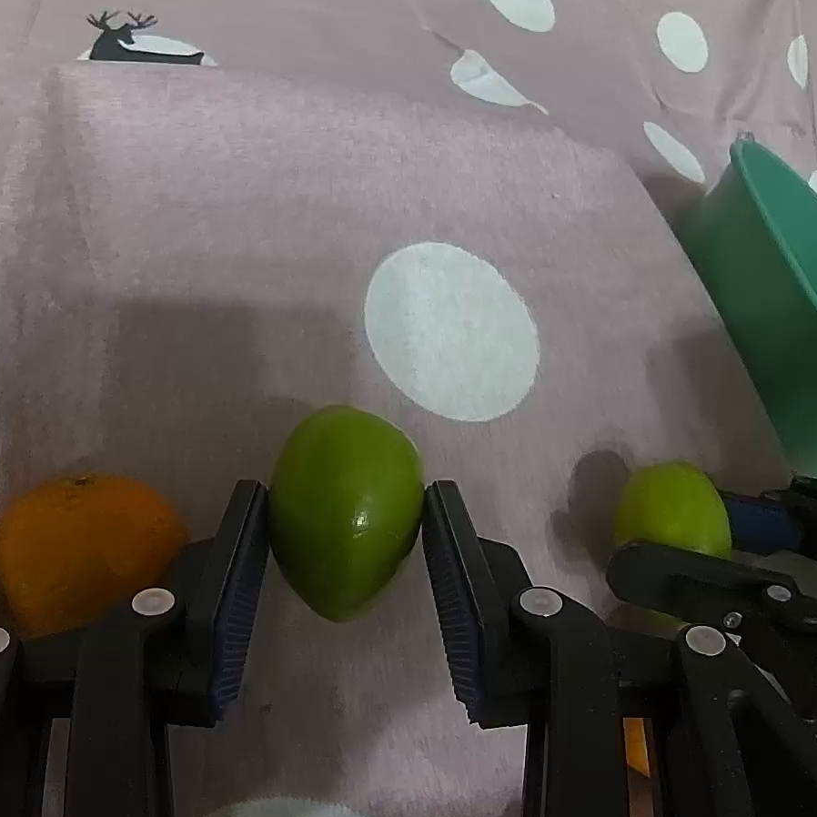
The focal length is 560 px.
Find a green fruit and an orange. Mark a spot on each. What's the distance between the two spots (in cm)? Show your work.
Green fruit: pixel (345, 495), depth: about 10.6 cm
Orange: pixel (77, 545), depth: about 9.2 cm
Difference in the image plane: about 5.1 cm
Depth difference = 10.6 - 9.2 = 1.4 cm
Straight-line distance = sqrt(difference in the image plane^2 + depth difference^2) = sqrt(5.1^2 + 1.4^2) = 5.3 cm
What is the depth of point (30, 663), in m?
0.065
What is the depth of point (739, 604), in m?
0.105
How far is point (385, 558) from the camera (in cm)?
10.7
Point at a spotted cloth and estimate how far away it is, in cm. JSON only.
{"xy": [127, 101], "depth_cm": 17.8}
